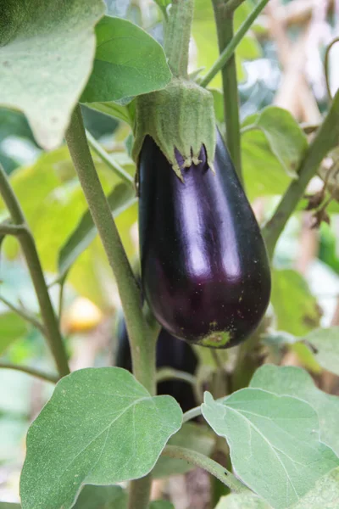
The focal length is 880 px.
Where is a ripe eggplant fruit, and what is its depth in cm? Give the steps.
Pixel: (201, 249)
Endpoints: (148, 136), (225, 346)
Apparent size = √((225 − 148)² + (346 − 136)²) = 224 px
Physical size ≈ 14.4 cm
Distance = focal length × physical size ÷ apparent size = 880 × 14.4 ÷ 224 = 56.6 cm
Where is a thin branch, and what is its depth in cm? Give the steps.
Pixel: (206, 466)
Endpoints: (166, 445), (247, 489)
Apparent size = √((247 − 166)² + (489 − 445)²) = 92 px
Physical size ≈ 5.7 cm
Distance = focal length × physical size ÷ apparent size = 880 × 5.7 ÷ 92 = 54.5 cm
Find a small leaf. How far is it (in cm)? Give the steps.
Pixel: (93, 437)
Endpoints: (20, 486), (169, 396)
Apparent size = √((169 − 20)² + (486 − 396)²) = 174 px
Physical size ≈ 10.1 cm
Distance = focal length × physical size ÷ apparent size = 880 × 10.1 ÷ 174 = 51.1 cm
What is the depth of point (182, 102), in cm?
56.4
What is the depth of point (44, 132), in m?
0.375
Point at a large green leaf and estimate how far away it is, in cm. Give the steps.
Pixel: (90, 228)
Endpoints: (58, 265), (130, 186)
Apparent size = √((130 − 58)² + (265 − 186)²) = 107 px
Physical size ≈ 8.9 cm
Distance = focal length × physical size ÷ apparent size = 880 × 8.9 ÷ 107 = 73.2 cm
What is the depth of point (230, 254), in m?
0.561
